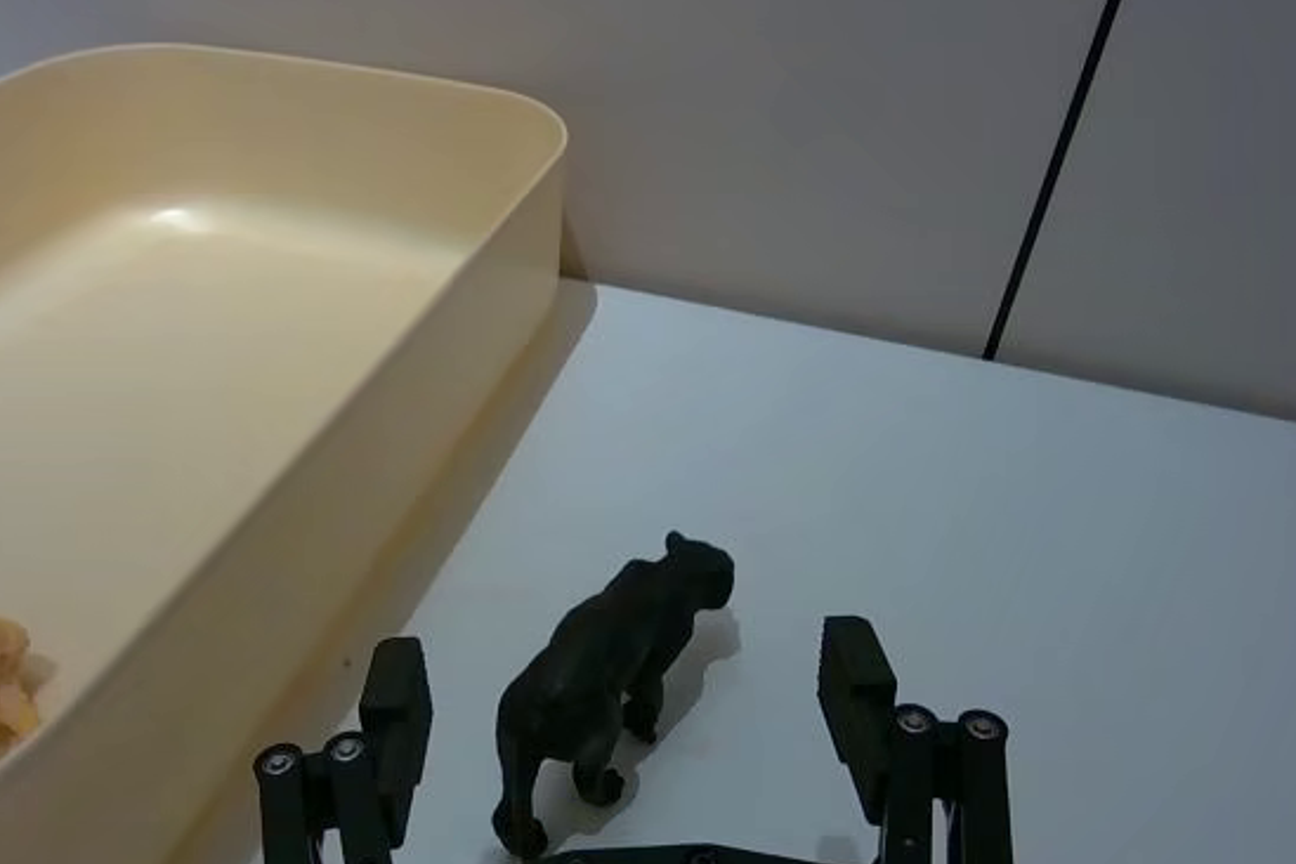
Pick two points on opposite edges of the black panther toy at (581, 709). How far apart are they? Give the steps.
Real size ~ 9.3 cm
Endpoints: (502, 846), (683, 536)
Size in the image = sqrt((683 - 502)**2 + (846 - 536)**2) = 359 px
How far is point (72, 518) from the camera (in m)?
0.32
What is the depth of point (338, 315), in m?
0.41
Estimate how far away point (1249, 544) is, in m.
0.33
